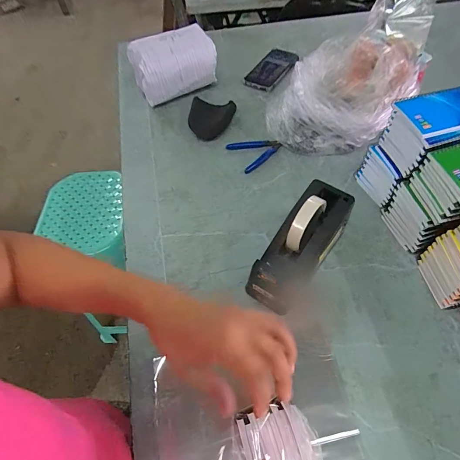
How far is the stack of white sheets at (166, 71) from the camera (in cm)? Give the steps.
Edges: (135, 78), (216, 49)
Actual span ~ 19.9 cm
Span in pixels = sqrt((216 - 135)**2 + (78 - 49)**2) = 86 px
Focal length ~ 320 px
Depth = focal length * actual span / span in pixels = 320 * 19.9 / 86 = 74.0 cm
